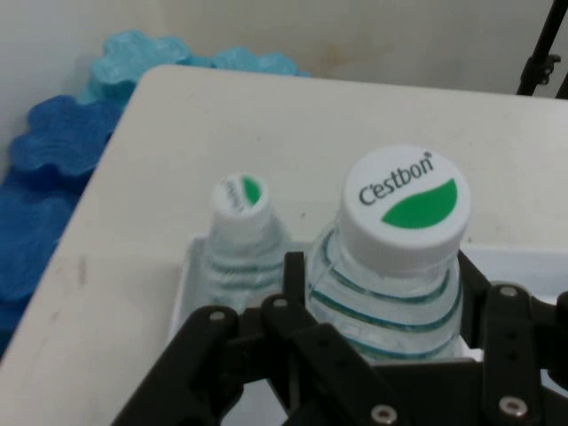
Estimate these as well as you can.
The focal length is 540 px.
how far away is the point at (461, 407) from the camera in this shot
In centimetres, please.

about 10.4 cm

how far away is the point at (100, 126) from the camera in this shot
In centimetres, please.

about 65.6 cm

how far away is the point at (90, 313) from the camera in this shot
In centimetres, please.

about 46.9 cm

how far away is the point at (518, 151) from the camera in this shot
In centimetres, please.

about 57.7 cm

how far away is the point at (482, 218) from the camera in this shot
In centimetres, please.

about 52.0 cm

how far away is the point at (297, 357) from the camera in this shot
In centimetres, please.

about 11.5 cm

